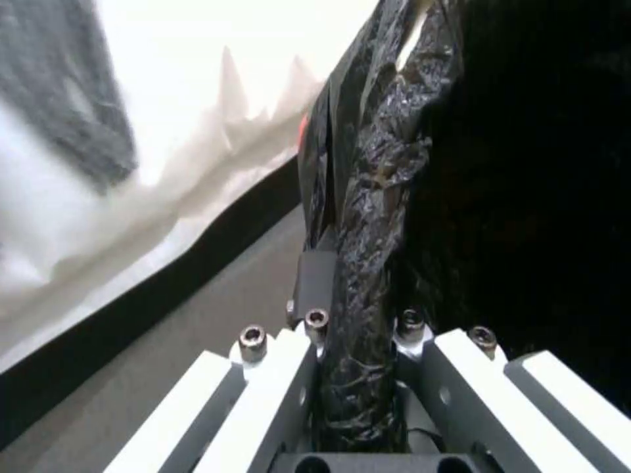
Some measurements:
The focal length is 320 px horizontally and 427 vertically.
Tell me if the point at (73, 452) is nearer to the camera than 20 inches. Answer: Yes.
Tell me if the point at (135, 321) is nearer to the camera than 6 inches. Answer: No.
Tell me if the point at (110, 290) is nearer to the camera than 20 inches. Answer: Yes.
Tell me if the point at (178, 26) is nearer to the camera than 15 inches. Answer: Yes.
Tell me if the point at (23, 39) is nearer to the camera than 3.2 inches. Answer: No.
